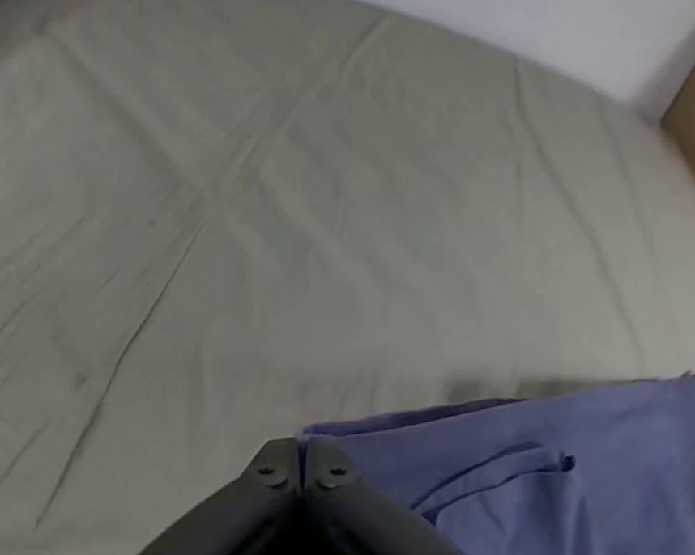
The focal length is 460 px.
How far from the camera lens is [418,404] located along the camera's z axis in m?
0.294

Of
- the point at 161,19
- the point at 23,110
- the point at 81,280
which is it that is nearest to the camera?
the point at 81,280

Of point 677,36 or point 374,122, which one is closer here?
point 374,122

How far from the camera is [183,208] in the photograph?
0.340 metres

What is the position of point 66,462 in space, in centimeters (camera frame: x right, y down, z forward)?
(-14.8, 10.3, 20.4)

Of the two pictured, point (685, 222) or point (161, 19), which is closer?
point (161, 19)

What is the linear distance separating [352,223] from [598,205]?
363 mm

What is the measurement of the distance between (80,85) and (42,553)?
17.48 inches

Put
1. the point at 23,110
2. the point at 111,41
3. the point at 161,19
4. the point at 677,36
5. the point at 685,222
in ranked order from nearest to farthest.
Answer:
the point at 23,110 → the point at 111,41 → the point at 161,19 → the point at 685,222 → the point at 677,36

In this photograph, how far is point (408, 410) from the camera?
29.0 centimetres

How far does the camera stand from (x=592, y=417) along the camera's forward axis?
27.8 centimetres

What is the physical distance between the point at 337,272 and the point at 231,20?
0.487m

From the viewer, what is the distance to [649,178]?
679 mm

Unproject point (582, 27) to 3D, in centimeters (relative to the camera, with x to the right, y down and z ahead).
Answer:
(53.9, -54.2, 84.7)

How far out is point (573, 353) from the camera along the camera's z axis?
0.364 metres

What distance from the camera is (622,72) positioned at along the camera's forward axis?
912 millimetres

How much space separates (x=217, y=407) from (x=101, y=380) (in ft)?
0.232

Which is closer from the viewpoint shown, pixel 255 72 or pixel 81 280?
pixel 81 280

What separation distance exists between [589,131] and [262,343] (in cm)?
70.3

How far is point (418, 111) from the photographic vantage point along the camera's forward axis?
553 mm

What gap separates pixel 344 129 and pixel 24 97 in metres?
0.349

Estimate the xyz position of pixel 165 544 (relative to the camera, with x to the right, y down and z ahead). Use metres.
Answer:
(-0.029, 0.046, 0.065)

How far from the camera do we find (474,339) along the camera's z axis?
1.126 ft
